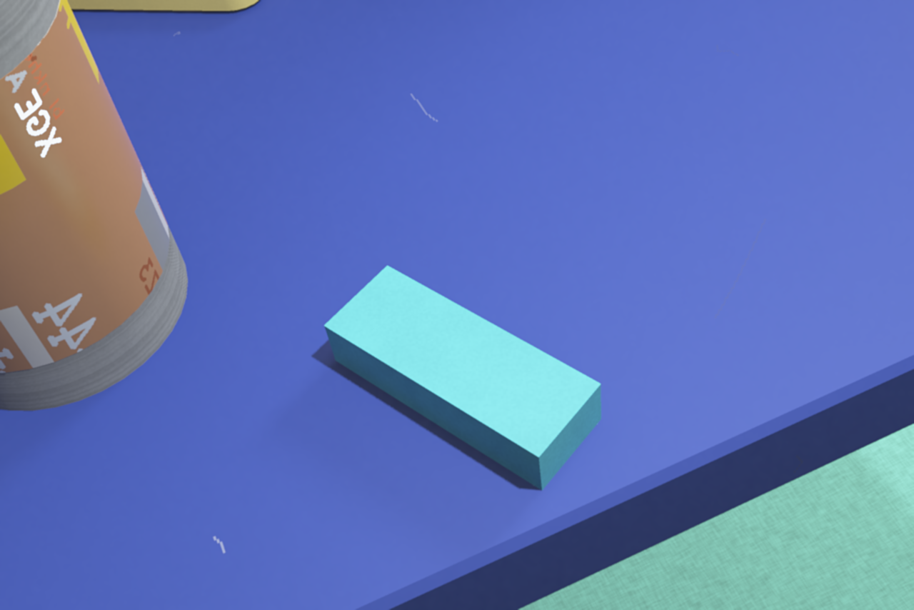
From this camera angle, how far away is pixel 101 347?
0.795ft

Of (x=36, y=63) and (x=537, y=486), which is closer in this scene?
(x=36, y=63)

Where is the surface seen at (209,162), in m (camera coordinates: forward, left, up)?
(0.299, 0.069, 0.039)

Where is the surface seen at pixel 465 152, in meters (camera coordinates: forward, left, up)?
(0.290, -0.002, 0.041)

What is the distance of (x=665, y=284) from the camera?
25.2cm

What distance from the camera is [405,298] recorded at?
241mm

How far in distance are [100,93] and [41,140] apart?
0.074 ft

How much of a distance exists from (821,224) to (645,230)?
0.042 meters

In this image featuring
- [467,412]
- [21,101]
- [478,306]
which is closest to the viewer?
[21,101]

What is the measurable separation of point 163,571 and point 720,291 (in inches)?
5.39

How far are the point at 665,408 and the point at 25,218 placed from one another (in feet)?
0.447

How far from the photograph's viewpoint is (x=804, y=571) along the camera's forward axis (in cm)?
109.0

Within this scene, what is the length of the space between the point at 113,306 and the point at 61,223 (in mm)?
27

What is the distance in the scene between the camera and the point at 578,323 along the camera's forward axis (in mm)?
248

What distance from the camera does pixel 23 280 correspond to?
220 mm

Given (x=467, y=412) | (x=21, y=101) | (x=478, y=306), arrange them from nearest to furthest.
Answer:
(x=21, y=101)
(x=467, y=412)
(x=478, y=306)

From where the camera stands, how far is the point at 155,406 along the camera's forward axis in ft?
0.807

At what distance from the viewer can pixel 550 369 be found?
224mm

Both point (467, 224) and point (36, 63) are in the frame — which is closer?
point (36, 63)

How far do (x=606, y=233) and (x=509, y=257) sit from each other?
0.025 m

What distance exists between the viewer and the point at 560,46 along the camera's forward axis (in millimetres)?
314

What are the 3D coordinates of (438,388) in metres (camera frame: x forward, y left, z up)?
(0.224, 0.004, -0.017)
